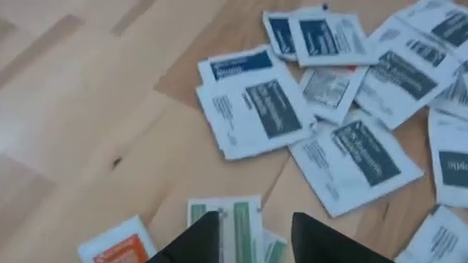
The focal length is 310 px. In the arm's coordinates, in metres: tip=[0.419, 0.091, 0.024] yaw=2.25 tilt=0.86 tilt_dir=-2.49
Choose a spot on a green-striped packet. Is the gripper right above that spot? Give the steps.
Green-striped packet: at (236, 251)
Spot straight below the gripper: (248, 248)
Gap right in the picture ≈ -0.006 m
Gap up in the picture ≈ -0.001 m
Picture right, in the arm's axes = (cos(yaw), sin(yaw)) = (cos(2.25), sin(2.25)) = (-0.628, 0.778)
Picture up, in the arm's axes = (-sin(yaw), cos(yaw)) = (-0.778, -0.628)
Move = gap right × picture right + gap up × picture up = -0.006 × (-0.628, 0.778) + (-0.001) × (-0.778, -0.628) = (0.005, -0.004) m
Target = tip + move = (0.419, 0.091) + (0.005, -0.004) = (0.424, 0.087) m
Length of the move = √(0.005² + (-0.004)²) = 0.006 m
Lined up (within 0.02 m)? 0.006 < 0.02, so yes
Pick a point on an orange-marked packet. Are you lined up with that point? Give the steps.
Orange-marked packet: at (118, 251)
Spot straight below the gripper: (248, 248)
Gap right in the picture ≈ -0.059 m
Gap up in the picture ≈ -0.001 m
Picture right, in the arm's axes = (cos(yaw), sin(yaw)) = (cos(2.25), sin(2.25)) = (-0.628, 0.778)
Picture up, in the arm's axes = (-sin(yaw), cos(yaw)) = (-0.778, -0.628)
Move = gap right × picture right + gap up × picture up = -0.059 × (-0.628, 0.778) + (-0.001) × (-0.778, -0.628) = (0.038, -0.045) m
Target = tip + move = (0.419, 0.091) + (0.038, -0.045) = (0.457, 0.046) m
Length of the move = √(0.038² + (-0.045)²) = 0.059 m
Lined up (within 0.02 m)? 0.059 ≥ 0.02, so no
